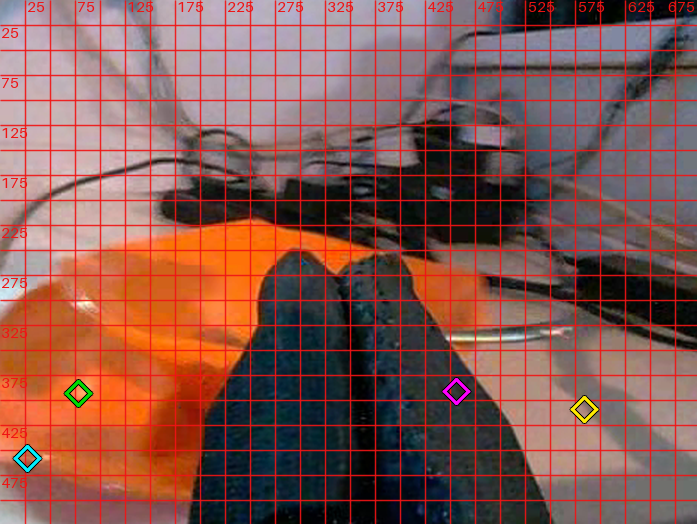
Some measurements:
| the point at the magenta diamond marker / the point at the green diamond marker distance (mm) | 250 |
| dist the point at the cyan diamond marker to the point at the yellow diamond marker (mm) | 282 |
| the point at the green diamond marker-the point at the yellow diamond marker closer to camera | point at the green diamond marker |
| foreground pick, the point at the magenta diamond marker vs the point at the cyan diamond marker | point at the magenta diamond marker |
